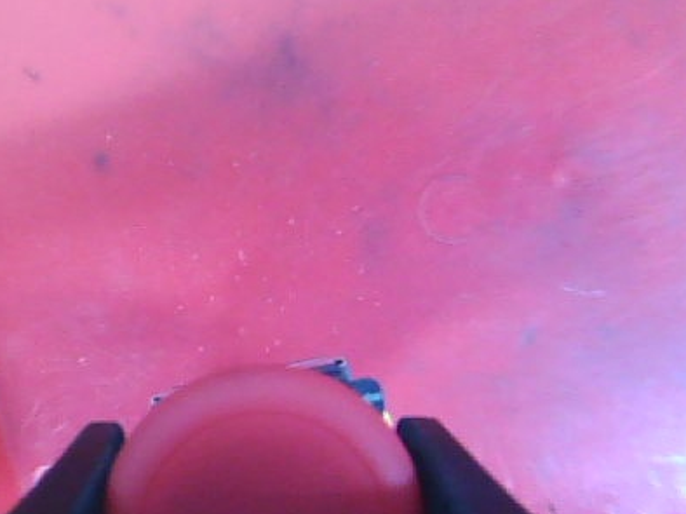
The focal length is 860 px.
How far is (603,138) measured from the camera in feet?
0.71

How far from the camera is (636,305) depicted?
0.712ft

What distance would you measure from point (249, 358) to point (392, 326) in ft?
0.12

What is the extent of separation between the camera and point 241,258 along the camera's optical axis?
20.9 cm

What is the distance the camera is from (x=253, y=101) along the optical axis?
0.697 feet

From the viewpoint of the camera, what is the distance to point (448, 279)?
215 mm

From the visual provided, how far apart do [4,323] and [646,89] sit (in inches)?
6.55

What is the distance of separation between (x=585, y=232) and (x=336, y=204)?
6.1 centimetres

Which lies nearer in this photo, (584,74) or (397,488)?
(397,488)

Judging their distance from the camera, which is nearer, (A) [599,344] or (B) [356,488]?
(B) [356,488]

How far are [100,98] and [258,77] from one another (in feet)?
0.13

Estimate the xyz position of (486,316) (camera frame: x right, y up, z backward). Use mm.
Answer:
(35, -15, -215)

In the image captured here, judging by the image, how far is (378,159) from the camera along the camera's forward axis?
0.705 ft

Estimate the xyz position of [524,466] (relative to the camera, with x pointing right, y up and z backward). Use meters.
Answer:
(0.044, -0.051, -0.215)

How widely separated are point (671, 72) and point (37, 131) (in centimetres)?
15.6

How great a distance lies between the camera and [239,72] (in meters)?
0.21

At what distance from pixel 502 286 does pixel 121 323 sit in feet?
0.31

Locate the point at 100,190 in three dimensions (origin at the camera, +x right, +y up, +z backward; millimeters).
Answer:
(-59, 16, -206)

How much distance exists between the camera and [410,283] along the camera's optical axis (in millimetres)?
214

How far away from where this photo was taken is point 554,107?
217mm
